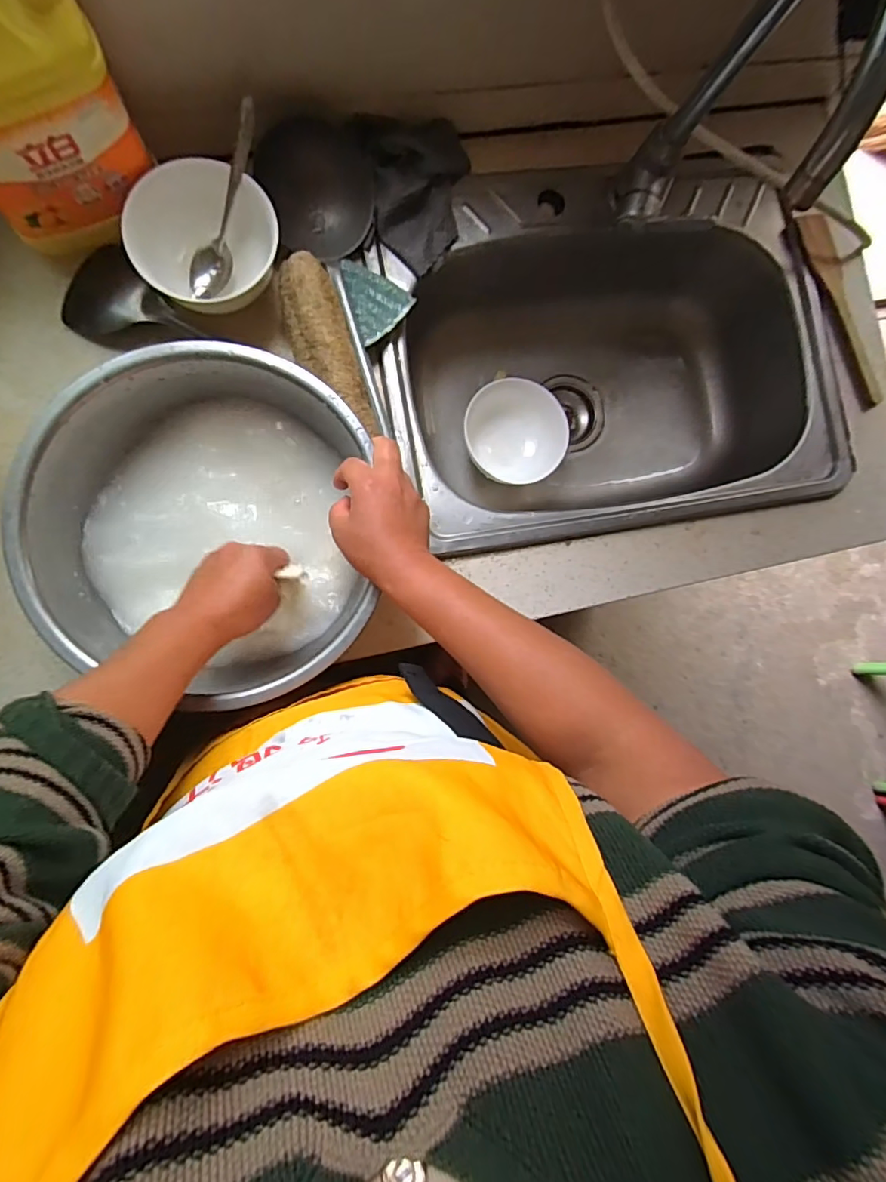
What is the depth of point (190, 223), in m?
0.480
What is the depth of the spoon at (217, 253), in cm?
50.6
